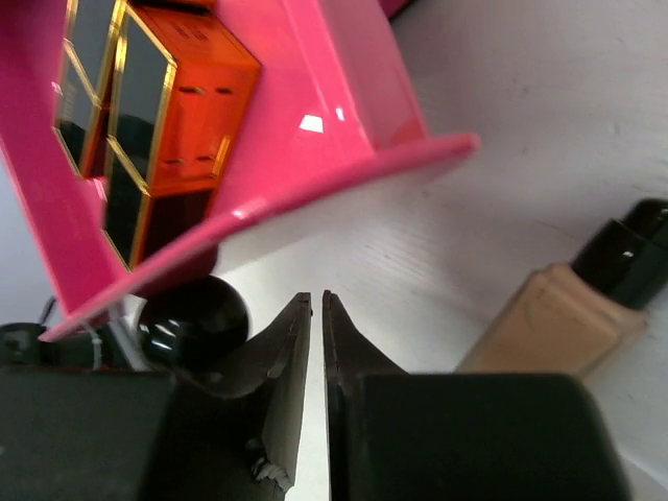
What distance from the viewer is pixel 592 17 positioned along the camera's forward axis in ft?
0.46

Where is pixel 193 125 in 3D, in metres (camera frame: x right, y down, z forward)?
(-0.034, -0.032, 0.098)

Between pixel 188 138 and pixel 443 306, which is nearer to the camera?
pixel 188 138

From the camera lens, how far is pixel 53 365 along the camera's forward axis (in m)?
0.54

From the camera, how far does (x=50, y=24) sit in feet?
0.54

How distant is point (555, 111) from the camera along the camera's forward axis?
150mm

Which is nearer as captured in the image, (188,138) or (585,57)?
(188,138)

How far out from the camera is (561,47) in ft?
0.49

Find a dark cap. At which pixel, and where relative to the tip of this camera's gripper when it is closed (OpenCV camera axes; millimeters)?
[616,261], offset (88, -15, -33)

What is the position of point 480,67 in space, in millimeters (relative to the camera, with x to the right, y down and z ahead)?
(62, -80, 171)

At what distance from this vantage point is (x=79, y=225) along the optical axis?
0.17 metres

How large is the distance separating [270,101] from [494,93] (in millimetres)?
110

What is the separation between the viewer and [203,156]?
10.8 centimetres

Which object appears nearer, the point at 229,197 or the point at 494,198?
the point at 229,197

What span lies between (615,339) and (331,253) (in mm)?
154

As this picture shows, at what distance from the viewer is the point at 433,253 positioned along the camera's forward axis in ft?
0.62

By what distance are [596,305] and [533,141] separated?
0.07 metres

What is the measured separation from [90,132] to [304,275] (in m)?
0.16
